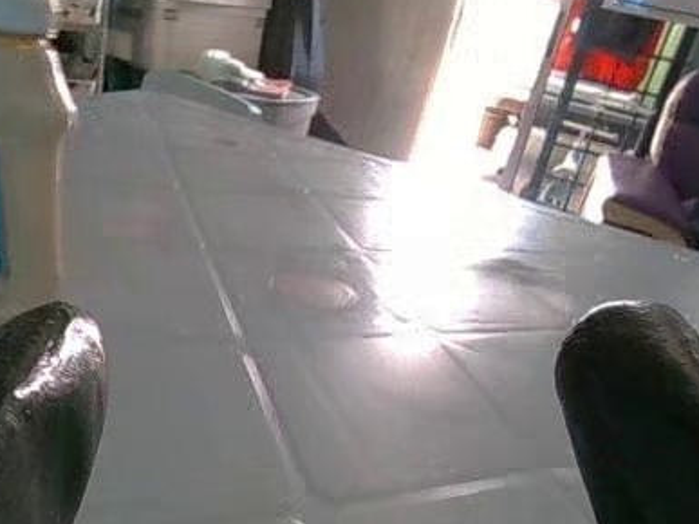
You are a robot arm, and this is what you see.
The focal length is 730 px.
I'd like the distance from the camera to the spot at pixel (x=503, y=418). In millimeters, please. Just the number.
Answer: 307
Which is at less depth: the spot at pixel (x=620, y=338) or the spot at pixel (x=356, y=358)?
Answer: spot at pixel (x=620, y=338)
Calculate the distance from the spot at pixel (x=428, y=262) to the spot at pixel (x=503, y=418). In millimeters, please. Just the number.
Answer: 184
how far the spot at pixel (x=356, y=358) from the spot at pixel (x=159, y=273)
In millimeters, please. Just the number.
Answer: 115
